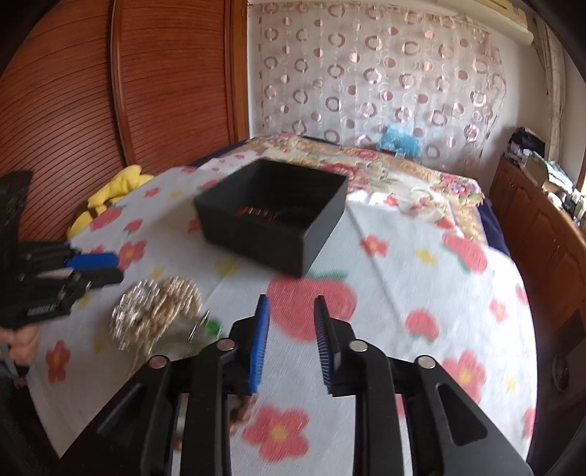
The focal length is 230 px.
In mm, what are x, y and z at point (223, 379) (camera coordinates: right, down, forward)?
(-23, 45, 64)

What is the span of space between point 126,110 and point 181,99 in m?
0.314

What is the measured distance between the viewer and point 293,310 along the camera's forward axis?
0.608ft

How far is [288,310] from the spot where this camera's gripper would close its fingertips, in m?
0.059

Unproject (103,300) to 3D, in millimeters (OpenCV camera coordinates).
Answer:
(-208, 60, 179)

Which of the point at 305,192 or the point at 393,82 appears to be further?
the point at 393,82

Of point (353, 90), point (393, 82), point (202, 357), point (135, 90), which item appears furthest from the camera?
point (353, 90)

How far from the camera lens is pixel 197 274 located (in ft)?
0.703

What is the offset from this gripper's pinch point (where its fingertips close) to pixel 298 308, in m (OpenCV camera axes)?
(0.005, 0.016, 0.058)

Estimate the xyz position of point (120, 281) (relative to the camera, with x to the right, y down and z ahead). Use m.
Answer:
(-0.162, 0.033, 0.166)

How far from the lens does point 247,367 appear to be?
70 mm

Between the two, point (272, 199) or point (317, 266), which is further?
point (272, 199)

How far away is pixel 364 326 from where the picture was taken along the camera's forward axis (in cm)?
17.2

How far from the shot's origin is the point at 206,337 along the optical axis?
16.3 cm

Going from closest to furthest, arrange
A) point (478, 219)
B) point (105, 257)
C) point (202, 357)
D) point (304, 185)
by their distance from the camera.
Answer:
point (202, 357), point (105, 257), point (304, 185), point (478, 219)

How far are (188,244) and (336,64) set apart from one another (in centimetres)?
202.4

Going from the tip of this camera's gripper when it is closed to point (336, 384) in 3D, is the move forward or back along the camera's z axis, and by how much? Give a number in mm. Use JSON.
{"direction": "back", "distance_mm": 64}

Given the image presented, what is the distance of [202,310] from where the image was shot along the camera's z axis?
18.3 cm

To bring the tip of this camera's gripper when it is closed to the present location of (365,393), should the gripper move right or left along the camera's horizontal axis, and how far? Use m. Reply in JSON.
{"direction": "right", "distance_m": 0.020}

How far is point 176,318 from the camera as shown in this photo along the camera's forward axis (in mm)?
172

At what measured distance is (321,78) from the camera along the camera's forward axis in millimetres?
1578

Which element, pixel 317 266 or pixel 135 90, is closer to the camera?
pixel 317 266

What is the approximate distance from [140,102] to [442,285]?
1.099 metres

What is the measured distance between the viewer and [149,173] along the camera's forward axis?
827mm

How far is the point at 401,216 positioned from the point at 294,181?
0.156 metres

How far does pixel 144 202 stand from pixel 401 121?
1990 mm

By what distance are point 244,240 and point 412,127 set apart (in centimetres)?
200.1
